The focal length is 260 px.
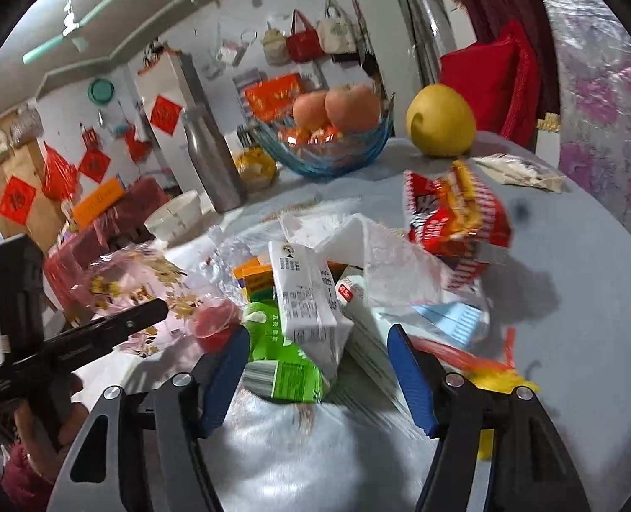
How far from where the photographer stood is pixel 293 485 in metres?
0.10

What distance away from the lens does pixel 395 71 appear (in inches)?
61.45

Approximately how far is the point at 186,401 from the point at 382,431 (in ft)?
0.33

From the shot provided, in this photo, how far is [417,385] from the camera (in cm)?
7.5

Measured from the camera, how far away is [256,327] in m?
0.17

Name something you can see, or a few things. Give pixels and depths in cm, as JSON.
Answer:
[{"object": "red cup", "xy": [213, 322], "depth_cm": 18.0}, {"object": "green tea carton", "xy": [285, 355], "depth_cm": 14.8}, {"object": "pink bag", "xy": [121, 271], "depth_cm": 15.2}]

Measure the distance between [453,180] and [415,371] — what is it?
0.369ft

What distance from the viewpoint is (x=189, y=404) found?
63mm

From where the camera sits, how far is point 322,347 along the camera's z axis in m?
0.11

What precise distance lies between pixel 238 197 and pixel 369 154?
0.24 metres

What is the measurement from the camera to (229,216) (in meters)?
0.42

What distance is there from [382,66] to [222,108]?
1493mm

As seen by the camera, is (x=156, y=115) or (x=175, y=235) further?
(x=156, y=115)

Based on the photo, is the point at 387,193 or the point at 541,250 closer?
the point at 541,250

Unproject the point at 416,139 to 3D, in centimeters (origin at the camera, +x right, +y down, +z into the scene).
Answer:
(16.9, -19.8, 37.9)

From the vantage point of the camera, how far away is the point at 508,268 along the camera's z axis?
0.17 metres

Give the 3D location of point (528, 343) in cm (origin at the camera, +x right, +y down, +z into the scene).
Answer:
(13.5, 5.4, 11.4)

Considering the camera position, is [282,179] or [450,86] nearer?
[282,179]
